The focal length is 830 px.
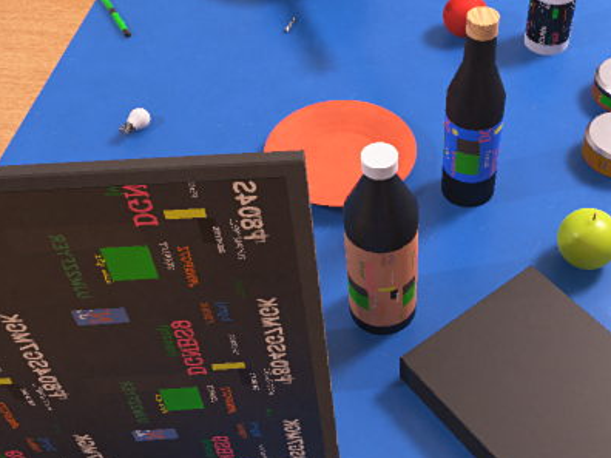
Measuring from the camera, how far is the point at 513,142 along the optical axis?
0.962m

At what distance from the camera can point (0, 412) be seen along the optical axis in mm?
518

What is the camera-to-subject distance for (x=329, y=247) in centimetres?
88.1

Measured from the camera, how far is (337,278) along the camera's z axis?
0.853m

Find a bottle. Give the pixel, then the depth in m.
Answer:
(551, 5), 1.009 m

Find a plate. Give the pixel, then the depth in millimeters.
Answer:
(341,144), 978 millimeters

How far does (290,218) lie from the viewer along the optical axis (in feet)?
1.272

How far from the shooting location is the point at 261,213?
38.5 cm
